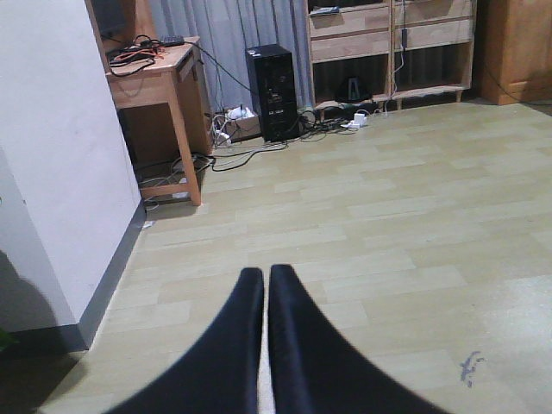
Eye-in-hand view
**What's the depth of pixel [316, 289] in this frame?
Options: 0.91 m | 1.53 m | 2.57 m**
1.53 m

**When you look at this photo, can you tell me which of the two, pixel [247, 169] or pixel [325, 341], is positioned farther away from the camera that took it?
Options: pixel [247, 169] | pixel [325, 341]**
pixel [247, 169]

**Which is farther out, pixel [325, 166] or pixel [410, 15]?
Options: pixel [410, 15] | pixel [325, 166]**
pixel [410, 15]

